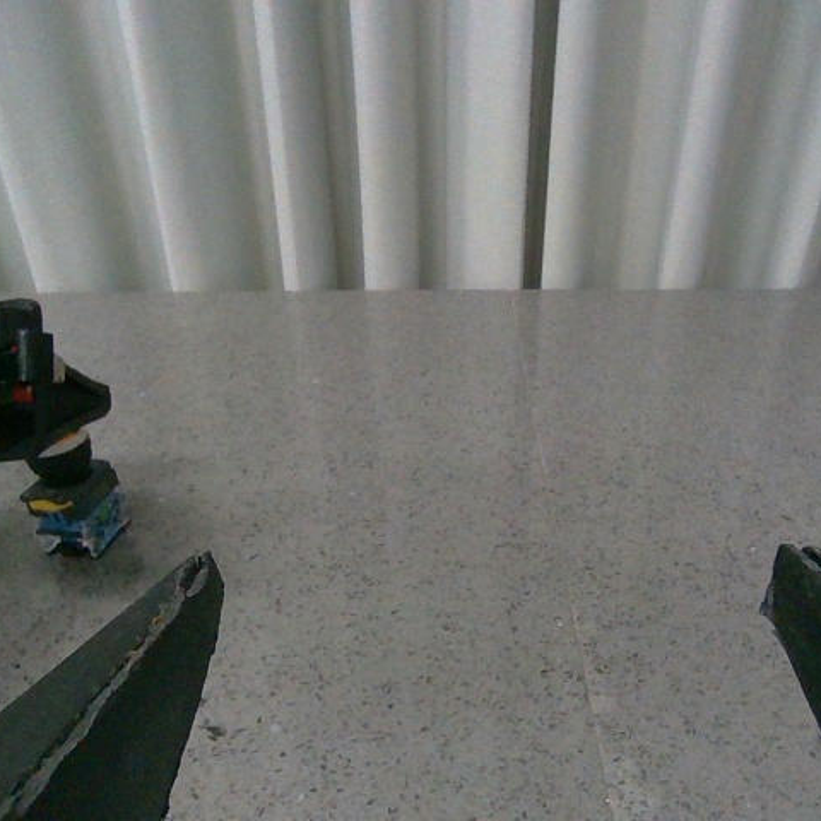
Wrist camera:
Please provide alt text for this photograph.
A speckled grey surface stretches towards pale hanging curtains, with dark gripper fingers in the foreground and a small dark and blue object at the left.
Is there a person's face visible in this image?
No, no person's face is visible in the image.
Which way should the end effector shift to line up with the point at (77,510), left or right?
Left
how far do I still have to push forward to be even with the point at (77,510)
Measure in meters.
0.185 m
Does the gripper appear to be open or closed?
It appears to be open.
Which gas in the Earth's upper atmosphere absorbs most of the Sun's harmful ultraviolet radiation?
Ozone absorbs most of the Sun's harmful ultraviolet radiation.
